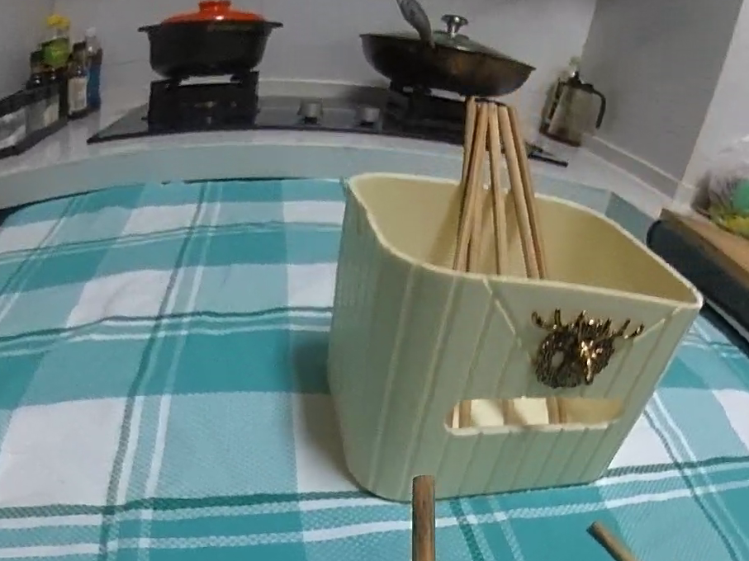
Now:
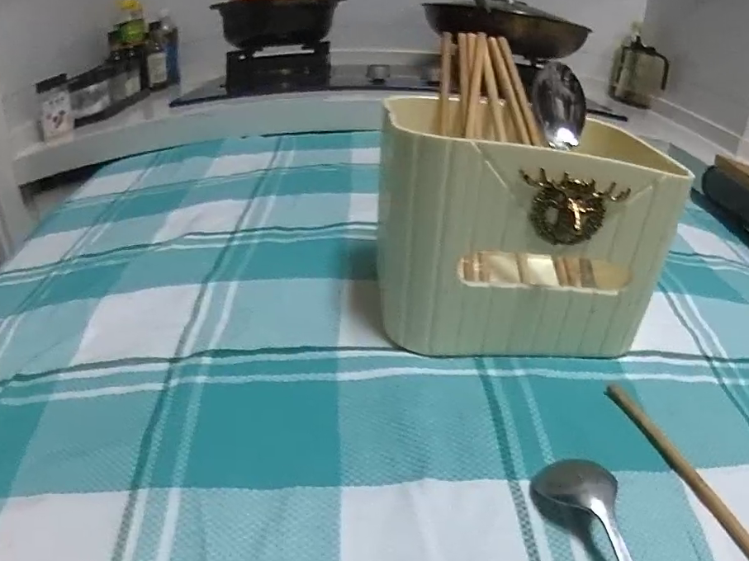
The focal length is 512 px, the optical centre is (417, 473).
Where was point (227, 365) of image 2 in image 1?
[172, 522]
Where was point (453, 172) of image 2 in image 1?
[456, 314]
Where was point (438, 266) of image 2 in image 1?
[422, 416]
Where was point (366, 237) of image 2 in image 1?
[309, 328]
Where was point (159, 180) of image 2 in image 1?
[73, 235]
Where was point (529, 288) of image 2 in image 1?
[519, 430]
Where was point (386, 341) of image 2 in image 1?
[352, 483]
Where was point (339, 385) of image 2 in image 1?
[307, 550]
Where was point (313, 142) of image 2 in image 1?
[240, 192]
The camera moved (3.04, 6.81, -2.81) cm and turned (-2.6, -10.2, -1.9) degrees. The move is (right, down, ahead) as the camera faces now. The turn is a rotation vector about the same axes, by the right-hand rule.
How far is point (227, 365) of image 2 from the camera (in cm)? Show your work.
Match in image 1: (172, 522)
Lens distortion: too large to triangulate
Estimated depth: about 26.1 cm
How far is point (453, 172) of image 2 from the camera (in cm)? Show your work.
Match in image 1: (456, 314)
Lens distortion: too large to triangulate
Estimated depth: about 19.5 cm
